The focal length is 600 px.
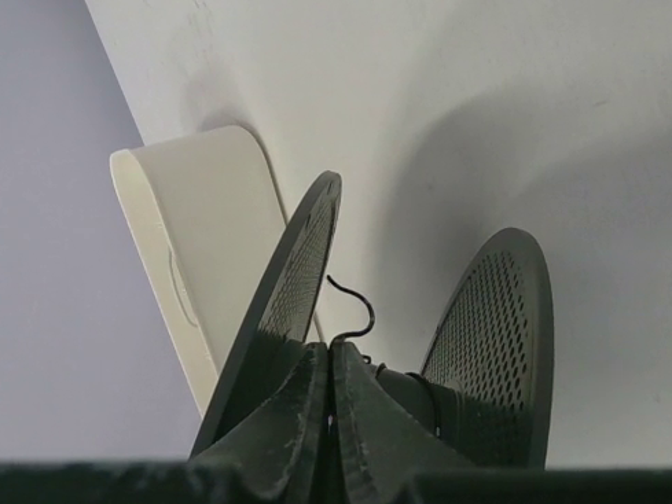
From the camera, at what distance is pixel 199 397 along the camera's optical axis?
1.550 ft

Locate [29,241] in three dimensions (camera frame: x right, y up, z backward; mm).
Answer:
(-329, 12, -626)

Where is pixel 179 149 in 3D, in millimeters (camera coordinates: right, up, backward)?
(-97, 63, -363)

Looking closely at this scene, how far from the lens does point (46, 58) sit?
2.148 feet

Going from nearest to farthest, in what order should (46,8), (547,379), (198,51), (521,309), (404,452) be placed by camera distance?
(404,452)
(547,379)
(521,309)
(198,51)
(46,8)

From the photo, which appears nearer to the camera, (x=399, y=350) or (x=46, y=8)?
(x=399, y=350)

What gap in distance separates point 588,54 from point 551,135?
2.9 centimetres

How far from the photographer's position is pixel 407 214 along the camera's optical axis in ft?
0.924

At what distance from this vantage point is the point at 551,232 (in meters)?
0.213

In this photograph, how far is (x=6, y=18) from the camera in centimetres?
64.2

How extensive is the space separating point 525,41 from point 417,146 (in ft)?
0.239

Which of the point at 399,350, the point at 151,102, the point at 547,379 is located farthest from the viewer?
the point at 151,102

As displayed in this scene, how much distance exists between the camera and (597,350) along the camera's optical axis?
0.214m

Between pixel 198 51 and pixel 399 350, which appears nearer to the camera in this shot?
pixel 399 350

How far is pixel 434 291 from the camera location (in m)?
0.285

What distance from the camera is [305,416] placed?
0.091m

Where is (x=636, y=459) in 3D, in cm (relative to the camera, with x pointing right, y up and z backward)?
(11.1, -7.7, -21.5)

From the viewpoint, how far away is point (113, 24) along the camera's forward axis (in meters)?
0.560

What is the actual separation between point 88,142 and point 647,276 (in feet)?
2.045

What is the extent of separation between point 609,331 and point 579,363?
22mm

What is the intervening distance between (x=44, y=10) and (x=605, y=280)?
0.680m

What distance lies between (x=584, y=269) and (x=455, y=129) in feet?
0.242

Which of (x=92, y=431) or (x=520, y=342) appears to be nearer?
(x=520, y=342)
